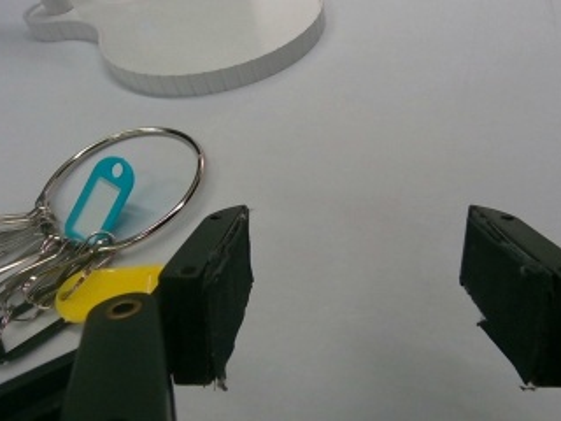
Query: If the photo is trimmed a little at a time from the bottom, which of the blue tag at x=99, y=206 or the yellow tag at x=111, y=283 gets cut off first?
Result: the yellow tag
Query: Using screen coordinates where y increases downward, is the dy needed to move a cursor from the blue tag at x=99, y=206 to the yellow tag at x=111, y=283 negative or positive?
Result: positive
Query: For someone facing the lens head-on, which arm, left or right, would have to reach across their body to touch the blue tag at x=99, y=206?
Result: left
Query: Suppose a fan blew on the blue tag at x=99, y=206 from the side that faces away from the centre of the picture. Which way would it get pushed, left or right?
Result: right
